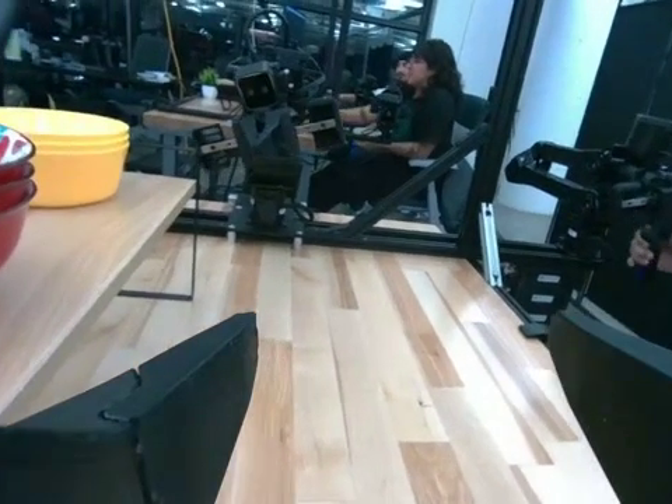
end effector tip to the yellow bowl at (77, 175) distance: 34.1 centimeters
